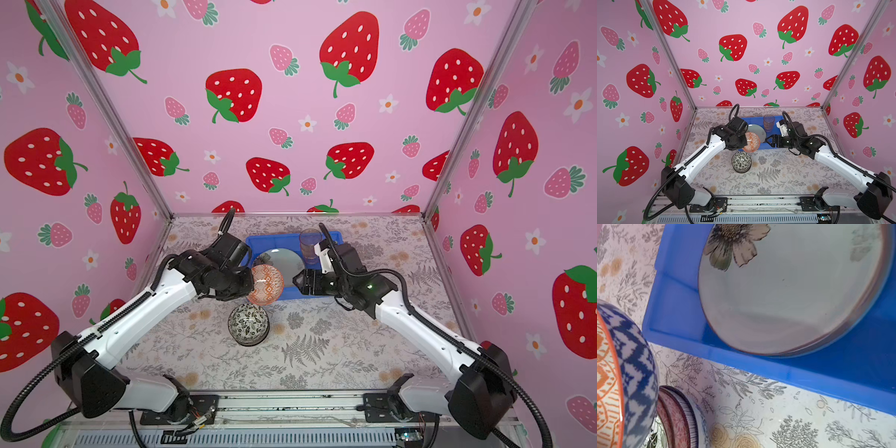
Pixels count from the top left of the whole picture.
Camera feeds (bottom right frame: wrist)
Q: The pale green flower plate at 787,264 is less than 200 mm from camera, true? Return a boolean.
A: False
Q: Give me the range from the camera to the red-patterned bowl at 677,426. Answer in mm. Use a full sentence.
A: In this image, the depth of the red-patterned bowl at 677,426 is roughly 260 mm.
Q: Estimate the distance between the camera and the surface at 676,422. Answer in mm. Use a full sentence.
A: The z-distance from the camera to the surface at 676,422 is 261 mm.
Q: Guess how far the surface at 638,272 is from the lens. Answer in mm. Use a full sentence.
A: The estimated depth of the surface at 638,272 from the camera is 484 mm.
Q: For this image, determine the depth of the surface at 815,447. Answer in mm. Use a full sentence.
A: Along the camera's viewing axis, the surface at 815,447 is 281 mm out.
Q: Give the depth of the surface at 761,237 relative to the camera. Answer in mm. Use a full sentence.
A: The camera depth at the surface at 761,237 is 320 mm.
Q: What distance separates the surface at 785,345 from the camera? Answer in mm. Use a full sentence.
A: From the viewpoint of this photo, the surface at 785,345 is 267 mm away.
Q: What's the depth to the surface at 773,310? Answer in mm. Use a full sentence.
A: The camera is separated from the surface at 773,310 by 294 mm.
